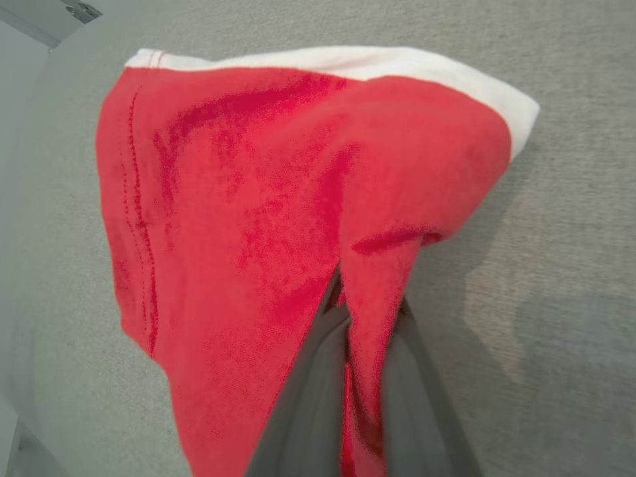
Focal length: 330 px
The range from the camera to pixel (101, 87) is 26.6 cm.
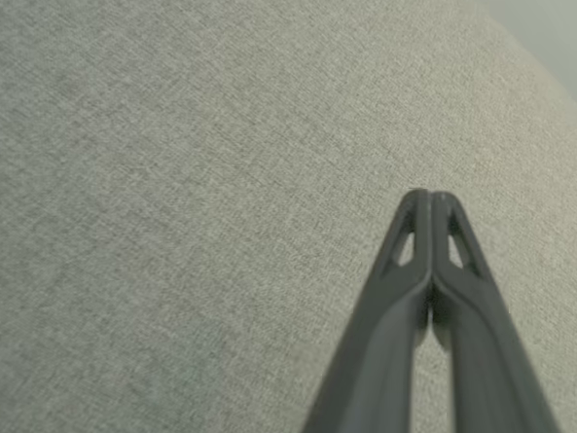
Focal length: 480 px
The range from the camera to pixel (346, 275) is 18.6 cm.
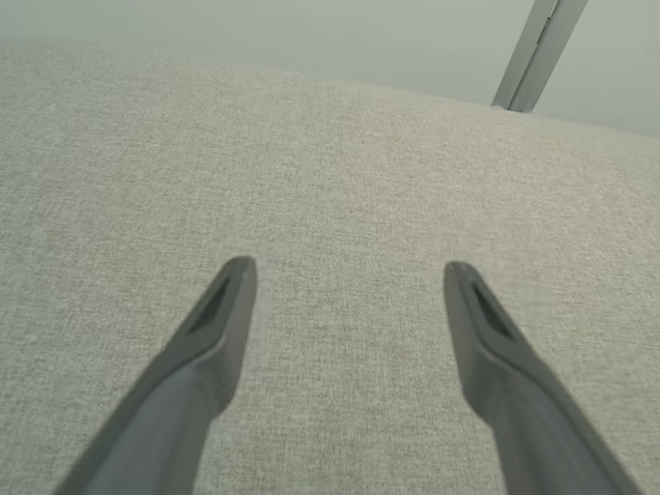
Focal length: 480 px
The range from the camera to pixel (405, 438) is 18.4 cm.
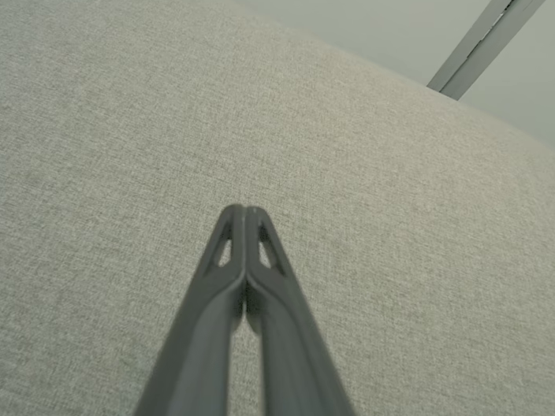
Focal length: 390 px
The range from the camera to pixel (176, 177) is 20.4 cm.
